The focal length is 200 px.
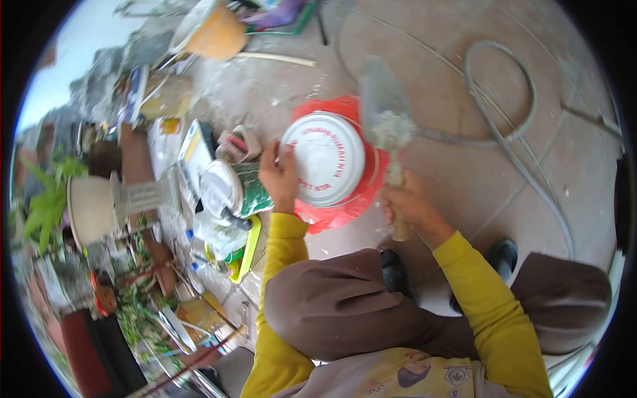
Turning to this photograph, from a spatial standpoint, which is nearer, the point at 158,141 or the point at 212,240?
the point at 212,240

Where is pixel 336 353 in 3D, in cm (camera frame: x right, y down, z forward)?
(2.4, 21.0, 23.2)

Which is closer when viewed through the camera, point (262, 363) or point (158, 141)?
point (262, 363)

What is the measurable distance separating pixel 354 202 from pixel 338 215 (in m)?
0.045

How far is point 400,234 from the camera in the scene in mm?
324

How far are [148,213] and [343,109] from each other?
1.682 meters

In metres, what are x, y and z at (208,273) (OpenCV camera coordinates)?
(-0.683, 0.416, 1.073)

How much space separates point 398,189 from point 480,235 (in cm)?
34.2

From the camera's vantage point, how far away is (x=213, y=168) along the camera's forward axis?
52.0cm

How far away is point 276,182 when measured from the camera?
37.4 centimetres

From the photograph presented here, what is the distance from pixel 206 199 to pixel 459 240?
632 millimetres

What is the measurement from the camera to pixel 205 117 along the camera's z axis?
817mm

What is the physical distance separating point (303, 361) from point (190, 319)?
1042mm

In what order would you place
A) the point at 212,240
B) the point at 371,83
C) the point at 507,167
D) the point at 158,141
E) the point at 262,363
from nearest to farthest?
the point at 262,363 → the point at 371,83 → the point at 507,167 → the point at 212,240 → the point at 158,141

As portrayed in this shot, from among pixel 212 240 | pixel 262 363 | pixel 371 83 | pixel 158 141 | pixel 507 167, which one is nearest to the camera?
pixel 262 363

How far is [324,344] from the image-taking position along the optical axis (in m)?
0.220

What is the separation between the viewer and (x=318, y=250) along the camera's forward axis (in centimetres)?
64.7

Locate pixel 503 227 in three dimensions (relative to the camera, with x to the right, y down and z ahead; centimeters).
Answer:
(49.3, 5.9, 37.4)

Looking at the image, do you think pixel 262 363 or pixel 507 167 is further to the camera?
pixel 507 167

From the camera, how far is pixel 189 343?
776 millimetres

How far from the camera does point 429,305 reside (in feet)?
1.627

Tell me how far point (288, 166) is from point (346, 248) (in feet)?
1.199

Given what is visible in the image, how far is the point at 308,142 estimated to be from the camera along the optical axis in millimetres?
379
